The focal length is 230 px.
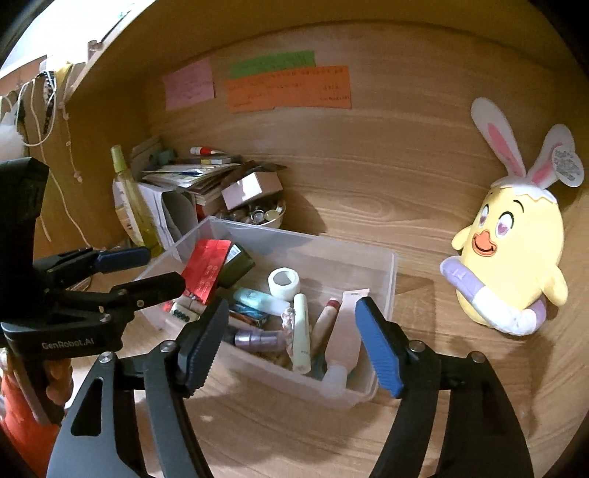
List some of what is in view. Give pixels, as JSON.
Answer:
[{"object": "yellow plush chick", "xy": [515, 257]}]

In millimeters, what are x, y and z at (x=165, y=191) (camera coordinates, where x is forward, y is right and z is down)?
(285, -179, -76)

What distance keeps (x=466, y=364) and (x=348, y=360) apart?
136 millimetres

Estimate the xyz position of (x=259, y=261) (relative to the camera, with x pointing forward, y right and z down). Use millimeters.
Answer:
(320, -44, 25)

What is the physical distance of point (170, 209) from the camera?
30.8 cm

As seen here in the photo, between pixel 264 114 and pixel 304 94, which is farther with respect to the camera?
pixel 264 114

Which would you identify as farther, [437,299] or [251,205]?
[251,205]

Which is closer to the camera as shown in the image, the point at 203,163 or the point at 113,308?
the point at 113,308

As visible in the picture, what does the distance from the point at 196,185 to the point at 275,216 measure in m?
0.130

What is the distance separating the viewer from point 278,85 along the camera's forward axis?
283 millimetres

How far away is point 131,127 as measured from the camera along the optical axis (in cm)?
38.2

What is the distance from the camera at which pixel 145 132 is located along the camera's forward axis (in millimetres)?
423

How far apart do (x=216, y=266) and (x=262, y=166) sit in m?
0.169

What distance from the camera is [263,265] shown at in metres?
0.323

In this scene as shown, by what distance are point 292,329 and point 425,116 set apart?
306mm

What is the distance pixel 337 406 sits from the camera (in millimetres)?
162

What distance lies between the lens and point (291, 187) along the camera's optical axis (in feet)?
1.247

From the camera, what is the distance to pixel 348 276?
0.892 feet
